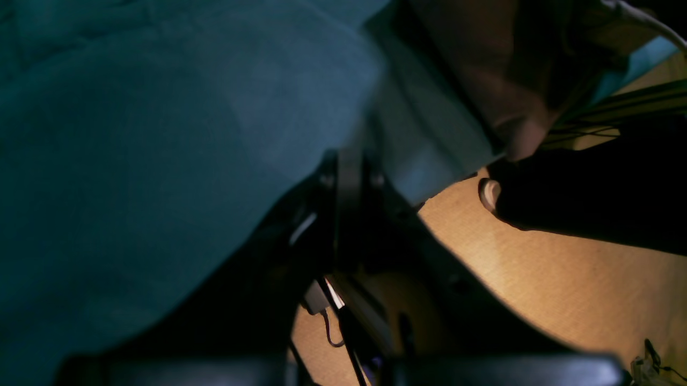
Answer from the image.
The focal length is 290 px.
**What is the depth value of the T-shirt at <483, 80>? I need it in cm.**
19.4 centimetres

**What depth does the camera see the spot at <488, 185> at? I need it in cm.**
108.8 centimetres

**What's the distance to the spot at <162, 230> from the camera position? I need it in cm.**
16.7 centimetres

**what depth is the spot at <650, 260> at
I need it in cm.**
132.8 centimetres

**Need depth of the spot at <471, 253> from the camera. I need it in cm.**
107.7 centimetres

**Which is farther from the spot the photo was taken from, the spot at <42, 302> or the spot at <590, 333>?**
The spot at <590, 333>

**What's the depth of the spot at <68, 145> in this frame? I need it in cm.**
15.5 centimetres

